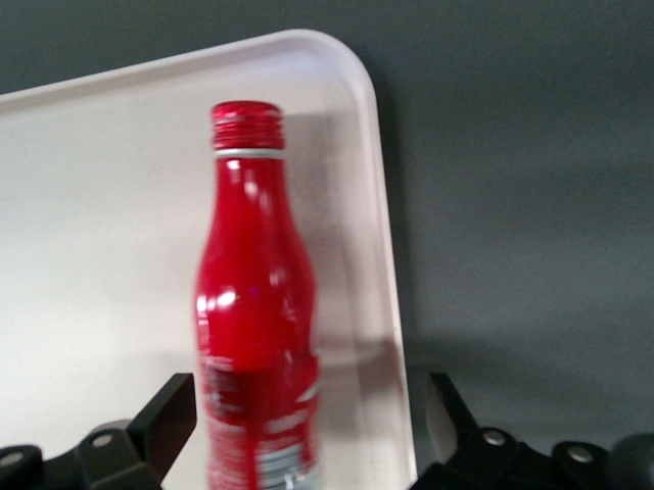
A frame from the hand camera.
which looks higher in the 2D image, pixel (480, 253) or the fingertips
pixel (480, 253)
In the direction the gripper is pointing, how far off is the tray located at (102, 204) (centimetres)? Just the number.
6.9
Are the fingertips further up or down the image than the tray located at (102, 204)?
down
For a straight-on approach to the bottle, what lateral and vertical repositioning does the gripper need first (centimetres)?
left by 2.0; up by 3.0
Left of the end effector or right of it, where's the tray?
left
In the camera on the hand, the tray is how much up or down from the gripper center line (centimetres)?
up by 6.8
